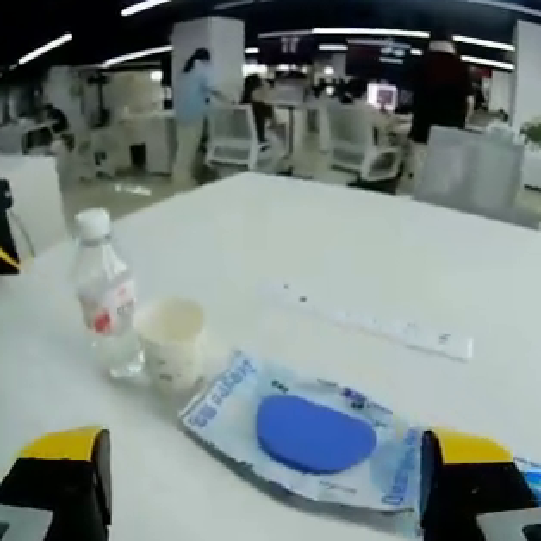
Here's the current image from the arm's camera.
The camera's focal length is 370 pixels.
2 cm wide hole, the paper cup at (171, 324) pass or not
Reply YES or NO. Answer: NO
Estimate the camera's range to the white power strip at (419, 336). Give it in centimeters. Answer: Depth: 41.8 cm.
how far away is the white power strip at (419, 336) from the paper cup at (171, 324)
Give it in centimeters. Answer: About 29.5 cm.
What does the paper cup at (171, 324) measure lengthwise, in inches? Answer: Somewhere around 3.6 in.
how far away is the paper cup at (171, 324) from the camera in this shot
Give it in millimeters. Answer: The depth is 351 mm.
